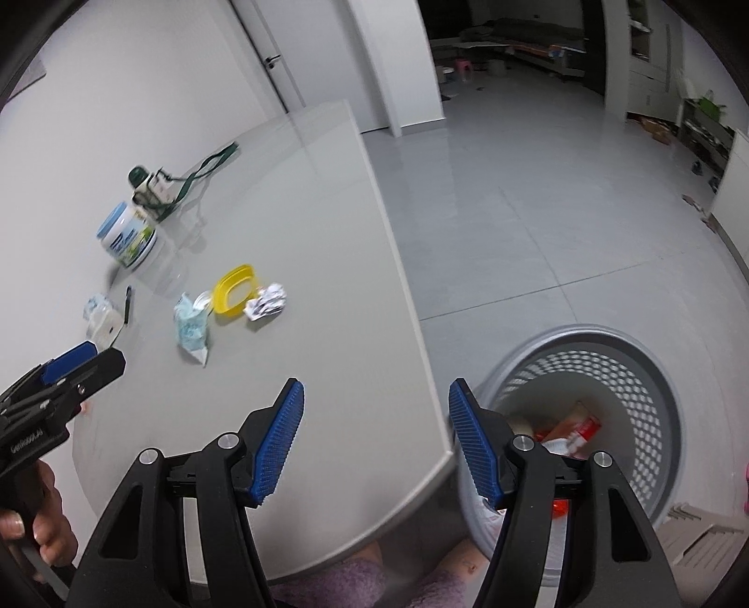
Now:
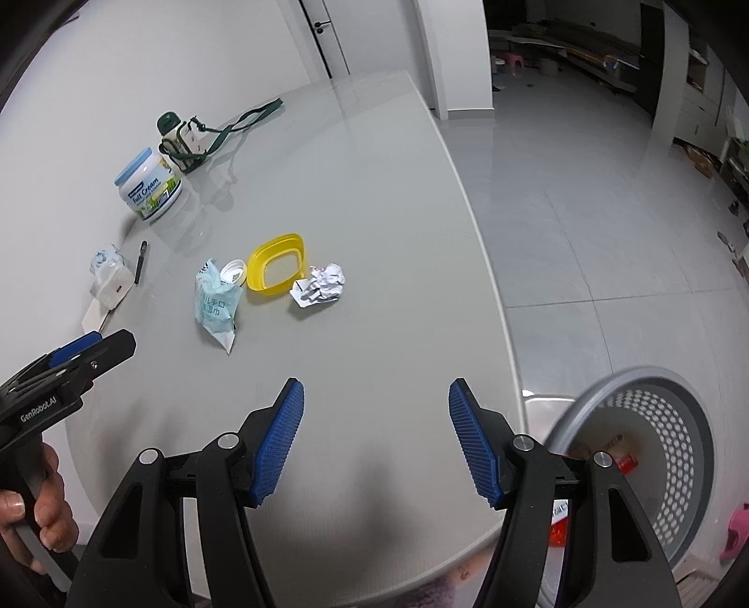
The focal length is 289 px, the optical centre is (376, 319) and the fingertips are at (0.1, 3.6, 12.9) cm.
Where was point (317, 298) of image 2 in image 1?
[264, 311]
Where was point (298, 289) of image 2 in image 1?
[250, 307]
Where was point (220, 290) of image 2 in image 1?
[192, 315]
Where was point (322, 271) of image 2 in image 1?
[266, 289]
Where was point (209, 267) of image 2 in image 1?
[183, 299]
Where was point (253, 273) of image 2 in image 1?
[218, 300]
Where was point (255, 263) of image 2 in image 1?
[220, 291]
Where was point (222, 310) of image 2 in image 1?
[195, 331]
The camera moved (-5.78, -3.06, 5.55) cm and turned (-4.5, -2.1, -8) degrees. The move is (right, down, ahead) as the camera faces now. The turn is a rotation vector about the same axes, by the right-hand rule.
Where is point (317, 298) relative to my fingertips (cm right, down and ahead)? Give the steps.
Match in image 1: (264, 311)
Lens distortion: too large to triangulate
Depth ~ 25.8 cm
Right of the camera = (x - centre x) * depth / focal length = (317 - 376) * 25.8 / 289 = -5.3 cm
Down from the camera = (y - centre y) * depth / focal length = (298 - 319) * 25.8 / 289 = -1.9 cm
From the fingertips = (right, down, depth) - fingertips = (-5.3, -1.9, 25.8) - (0.1, 3.6, 12.9) = (-5.4, -5.5, 12.9) cm
Is that point where the fingertips would close? no
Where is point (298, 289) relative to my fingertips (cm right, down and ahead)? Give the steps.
Match in image 1: (250, 307)
Lens distortion: too large to triangulate
Depth ~ 26.4 cm
Right of the camera ~ -7.3 cm
Down from the camera ~ -2.8 cm
From the fingertips = (right, down, depth) - fingertips = (-7.3, -2.8, 26.4) - (0.1, 3.6, 12.9) = (-7.4, -6.4, 13.5) cm
Is that point where the fingertips would close? no
